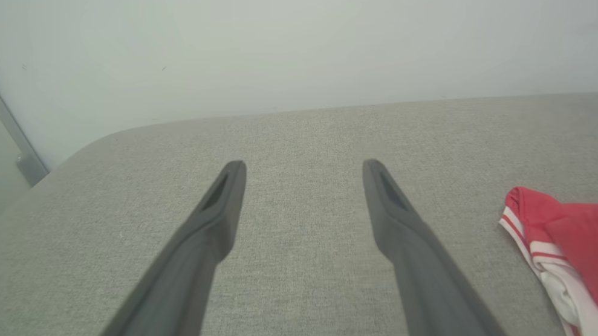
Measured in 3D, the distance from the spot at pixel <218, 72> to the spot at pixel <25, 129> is 21.4 in.
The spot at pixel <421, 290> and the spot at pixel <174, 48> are 25.5 in apart.
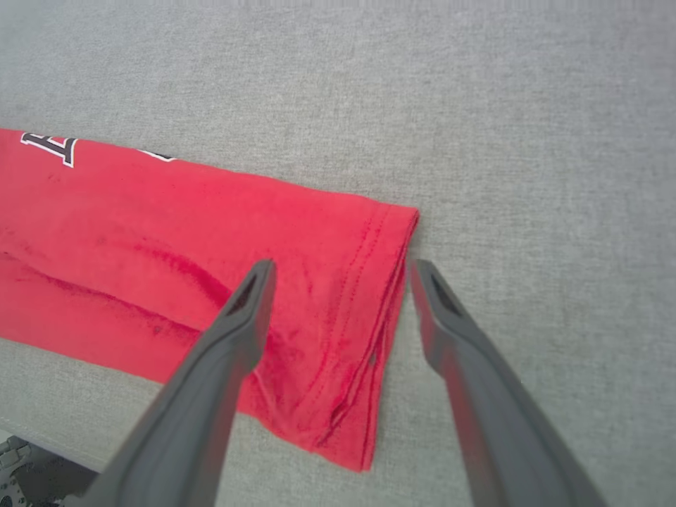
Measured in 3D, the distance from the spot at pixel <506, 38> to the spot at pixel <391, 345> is 6.8 in.
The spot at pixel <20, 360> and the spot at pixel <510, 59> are 13.8 in apart.
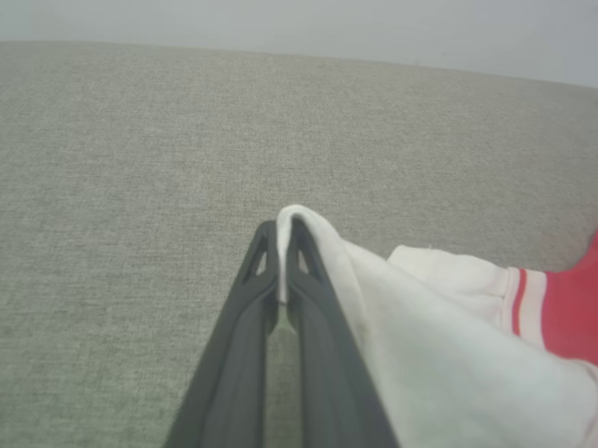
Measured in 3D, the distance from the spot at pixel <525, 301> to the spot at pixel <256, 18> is 19.6 in.
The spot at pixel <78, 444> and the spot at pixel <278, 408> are 2.6 in apart.
